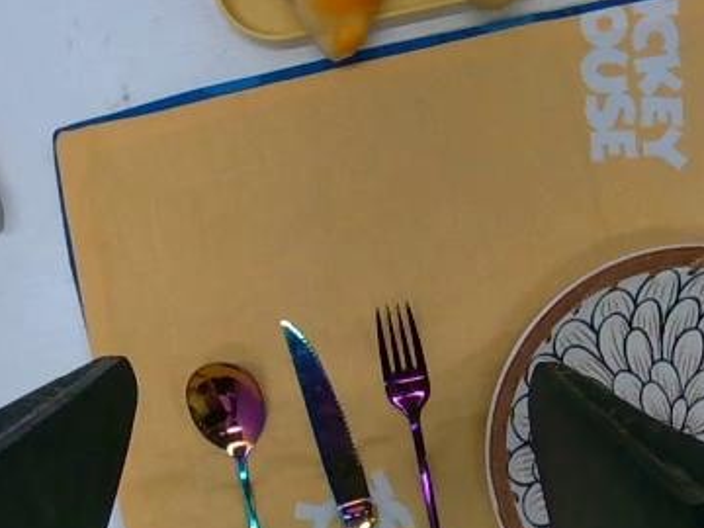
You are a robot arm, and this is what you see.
Q1. How far into the scene is the spoon at column 229, row 413, counting from the camera, in centimeters?
A1. 38.7 centimeters

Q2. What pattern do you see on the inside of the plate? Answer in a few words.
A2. Black-outlined white petals

Q3. Point column 298, row 296 is how far from the camera, in centimeters?
A3. 41.3 centimeters

Q4. Depth estimate for point column 151, row 44, please. Give it in centimeters.
A4. 42.9 centimeters

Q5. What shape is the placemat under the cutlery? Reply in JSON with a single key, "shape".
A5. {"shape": "rectangular"}

Q6. how far point column 81, row 104 from the spoon at column 229, row 413
Give it in centimeters.
A6. 19.1 centimeters

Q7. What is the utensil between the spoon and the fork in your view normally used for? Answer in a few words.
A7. Cutting food

